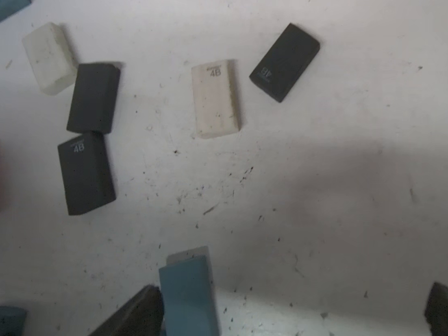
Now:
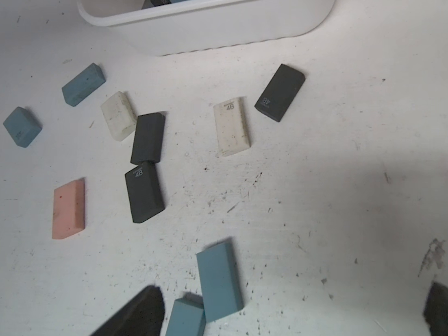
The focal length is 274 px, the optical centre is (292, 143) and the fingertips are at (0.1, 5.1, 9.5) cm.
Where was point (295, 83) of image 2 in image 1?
[306, 53]
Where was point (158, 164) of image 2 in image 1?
[108, 136]
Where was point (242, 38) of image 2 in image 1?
out of view
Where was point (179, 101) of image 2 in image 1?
[141, 51]
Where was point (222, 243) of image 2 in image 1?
[195, 253]
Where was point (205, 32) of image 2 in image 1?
out of view
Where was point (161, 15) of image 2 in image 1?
out of view
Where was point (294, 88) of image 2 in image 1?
[304, 60]
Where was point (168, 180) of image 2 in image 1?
[121, 161]
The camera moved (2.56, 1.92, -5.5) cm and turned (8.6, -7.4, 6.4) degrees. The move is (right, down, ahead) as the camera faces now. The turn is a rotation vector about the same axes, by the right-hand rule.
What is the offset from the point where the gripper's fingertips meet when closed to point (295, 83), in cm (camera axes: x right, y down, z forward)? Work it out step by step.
Match in image 1: (306, 53)
Lens distortion: small
Corrected for the turn = (306, 53) rotated by (-8.6, 7.4, -6.4) degrees = (333, 93)
Parallax in x = 333 - 295 = 38 px
Pixels from centre = 333 - 292 = 41 px
Depth = (focal length · move right - pixels from centre · move ahead) / parallax = (274 · 2.56 - 41 · (-5.5)) / 38 = (701.44 - (-225.5)) / 38 = 926.94 / 38 = 24.4 cm
Right of the camera ≈ 0.3 cm
Down from the camera ≈ -5.0 cm
From the fingertips = (right, down, depth) - fingertips = (0.3, -5.0, 24.4) - (0.1, 5.1, 9.5) = (0.2, -10.1, 14.9) cm
If I closed now, would that point be between the fingertips? no
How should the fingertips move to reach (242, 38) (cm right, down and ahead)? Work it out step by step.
Match in image 1: out of view, so can't triangulate
Depth ≈ 25.9 cm
Right of the camera ≈ -4.7 cm
Down from the camera ≈ -9.2 cm
From the fingertips = (right, down, depth) - fingertips = (-4.7, -9.2, 25.9) - (0.1, 5.1, 9.5) = (-4.8, -14.3, 16.4) cm
If I closed now, would that point be between the fingertips? no
